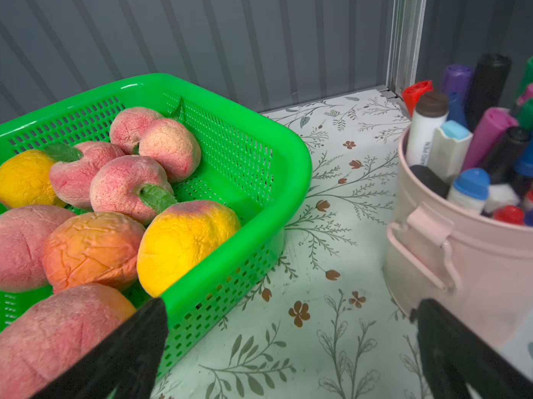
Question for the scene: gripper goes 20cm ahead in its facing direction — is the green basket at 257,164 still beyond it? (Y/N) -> N
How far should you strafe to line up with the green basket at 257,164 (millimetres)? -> 38mm to the left
